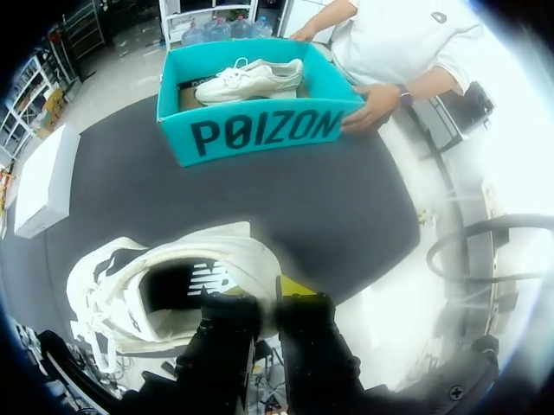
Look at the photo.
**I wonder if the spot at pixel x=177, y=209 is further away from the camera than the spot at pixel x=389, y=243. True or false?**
false

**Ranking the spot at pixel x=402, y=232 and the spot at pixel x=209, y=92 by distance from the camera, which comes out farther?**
the spot at pixel x=402, y=232

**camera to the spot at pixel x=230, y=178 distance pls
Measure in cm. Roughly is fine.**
38 centimetres

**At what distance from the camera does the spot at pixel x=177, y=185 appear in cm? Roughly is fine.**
35 centimetres

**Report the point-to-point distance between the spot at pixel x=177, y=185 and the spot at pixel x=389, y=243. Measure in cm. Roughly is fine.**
54 centimetres

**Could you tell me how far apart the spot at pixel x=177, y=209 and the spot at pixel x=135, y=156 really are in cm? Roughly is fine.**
19 centimetres

